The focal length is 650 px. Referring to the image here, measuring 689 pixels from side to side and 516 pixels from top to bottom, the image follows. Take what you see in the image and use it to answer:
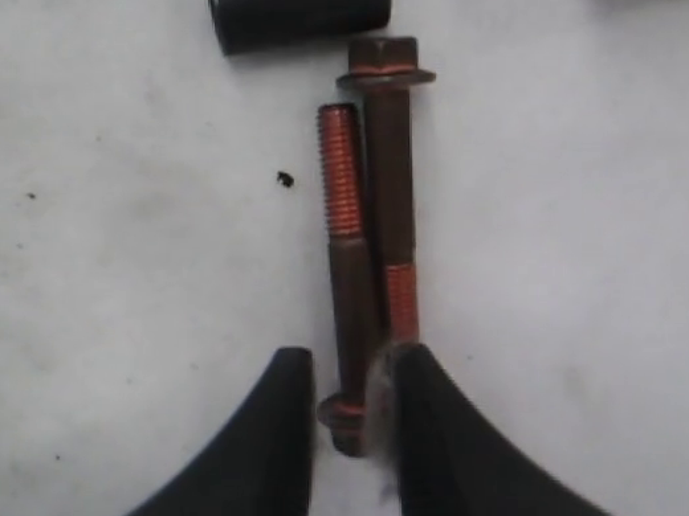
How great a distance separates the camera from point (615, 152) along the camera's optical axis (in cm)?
15.6

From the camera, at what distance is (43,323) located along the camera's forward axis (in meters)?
0.136

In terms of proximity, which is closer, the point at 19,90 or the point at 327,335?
the point at 19,90

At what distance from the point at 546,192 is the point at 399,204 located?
41 millimetres

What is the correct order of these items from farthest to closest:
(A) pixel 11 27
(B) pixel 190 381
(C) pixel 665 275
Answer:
(C) pixel 665 275
(B) pixel 190 381
(A) pixel 11 27

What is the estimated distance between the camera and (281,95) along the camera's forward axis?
0.137 m

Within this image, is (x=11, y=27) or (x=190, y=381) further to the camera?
(x=190, y=381)

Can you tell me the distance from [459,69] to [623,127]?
0.044 meters

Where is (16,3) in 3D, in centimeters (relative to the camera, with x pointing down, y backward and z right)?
(-4.9, -12.3, -6.3)

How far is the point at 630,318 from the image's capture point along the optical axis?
0.166 meters

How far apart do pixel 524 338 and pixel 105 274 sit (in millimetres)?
98

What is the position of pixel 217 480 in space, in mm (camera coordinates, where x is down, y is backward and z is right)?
(25, -77, -14)

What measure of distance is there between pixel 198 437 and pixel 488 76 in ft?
0.341

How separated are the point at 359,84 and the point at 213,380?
72 millimetres

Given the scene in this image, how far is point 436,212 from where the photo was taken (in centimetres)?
14.9

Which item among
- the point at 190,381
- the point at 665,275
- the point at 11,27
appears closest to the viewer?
the point at 11,27

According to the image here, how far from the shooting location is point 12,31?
4.86 inches

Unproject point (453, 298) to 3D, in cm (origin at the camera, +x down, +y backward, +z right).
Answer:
(1.0, -15.5, 2.6)

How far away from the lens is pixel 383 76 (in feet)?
0.408

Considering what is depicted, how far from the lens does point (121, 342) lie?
14.0cm

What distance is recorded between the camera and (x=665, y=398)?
0.173m

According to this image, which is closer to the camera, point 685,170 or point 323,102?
point 323,102
